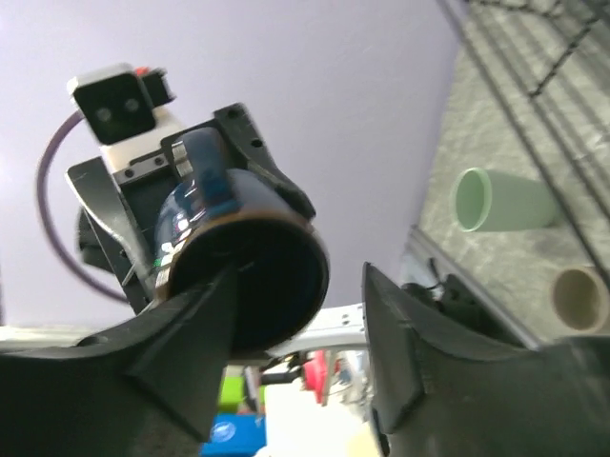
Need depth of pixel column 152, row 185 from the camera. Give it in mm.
238
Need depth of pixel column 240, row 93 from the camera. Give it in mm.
694
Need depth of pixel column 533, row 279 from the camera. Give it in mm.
486
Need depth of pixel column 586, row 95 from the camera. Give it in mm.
423
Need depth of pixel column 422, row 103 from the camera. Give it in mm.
742
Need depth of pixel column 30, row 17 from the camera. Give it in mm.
608
